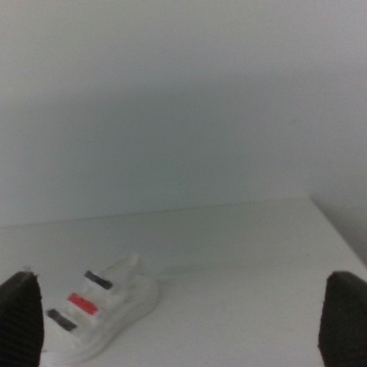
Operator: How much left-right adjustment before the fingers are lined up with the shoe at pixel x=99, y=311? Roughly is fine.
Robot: left 6 cm
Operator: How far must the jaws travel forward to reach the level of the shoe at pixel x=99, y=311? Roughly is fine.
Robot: 25 cm
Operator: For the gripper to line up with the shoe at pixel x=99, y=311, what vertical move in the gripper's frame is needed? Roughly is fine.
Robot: down 18 cm
